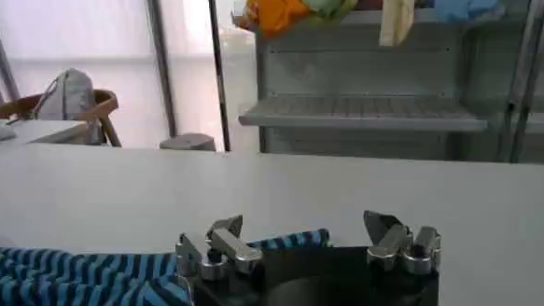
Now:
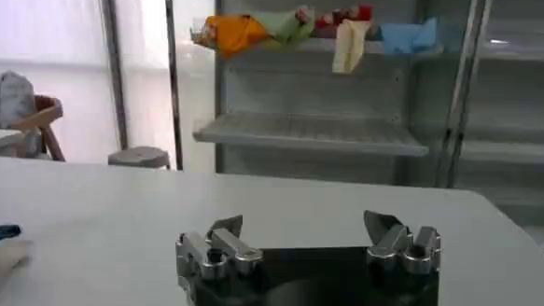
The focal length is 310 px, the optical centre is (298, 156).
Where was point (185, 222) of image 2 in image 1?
[241, 202]
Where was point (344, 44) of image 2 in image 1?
[392, 14]
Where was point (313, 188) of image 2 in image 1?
[367, 167]
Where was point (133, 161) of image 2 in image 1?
[182, 147]
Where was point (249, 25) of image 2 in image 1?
[290, 3]
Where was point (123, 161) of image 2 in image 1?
[173, 147]
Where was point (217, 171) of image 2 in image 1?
[262, 152]
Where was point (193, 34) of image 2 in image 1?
[234, 17]
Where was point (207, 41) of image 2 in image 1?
[249, 23]
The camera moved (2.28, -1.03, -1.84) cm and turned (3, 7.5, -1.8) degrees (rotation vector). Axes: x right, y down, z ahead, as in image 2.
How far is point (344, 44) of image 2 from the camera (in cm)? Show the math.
Match in image 1: (392, 14)
Lens distortion: small
Corrected for the turn = (392, 14) rotated by (-3, -7.5, 1.8) degrees = (352, 39)
Shift in x = 352 − 344 = 8 px, too small to triangulate
Depth ≈ 106.0 cm
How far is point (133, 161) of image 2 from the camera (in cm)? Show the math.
Match in image 1: (182, 147)
Lens distortion: small
Corrected for the turn = (182, 147) rotated by (-3, -7.5, 1.8) degrees = (133, 159)
Shift in y = 159 − 161 = -2 px, too small to triangulate
Depth ≈ 155.6 cm
